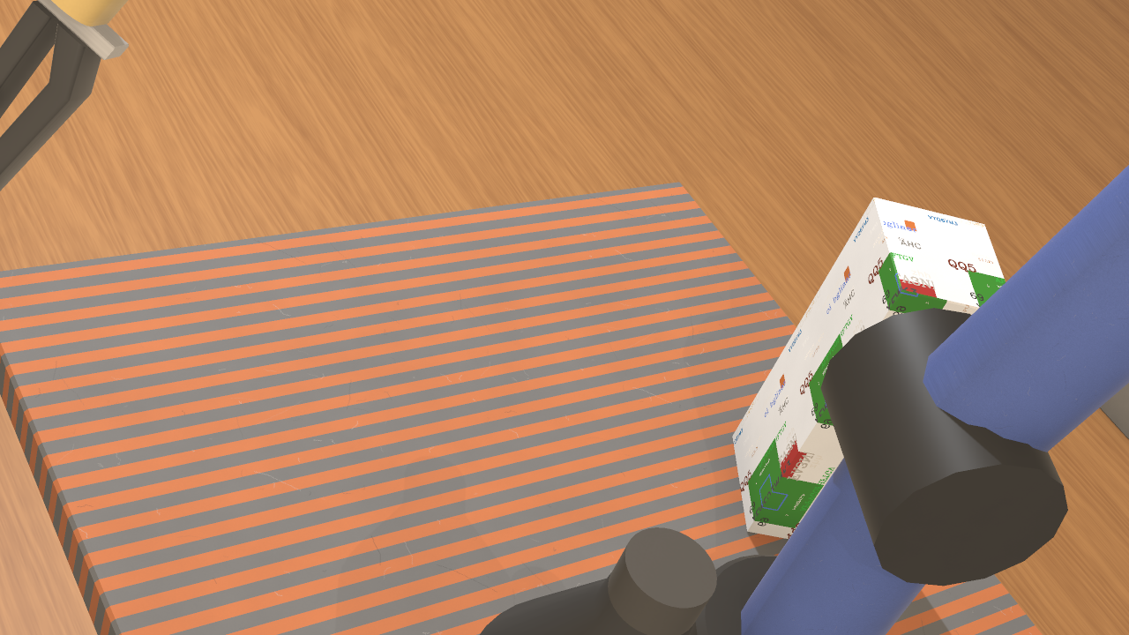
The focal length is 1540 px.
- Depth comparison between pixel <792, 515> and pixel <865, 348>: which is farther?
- Pixel <792, 515> is more distant.
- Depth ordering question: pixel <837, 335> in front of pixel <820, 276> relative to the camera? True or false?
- true
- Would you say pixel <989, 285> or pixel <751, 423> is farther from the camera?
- Pixel <751, 423>, I'd say.
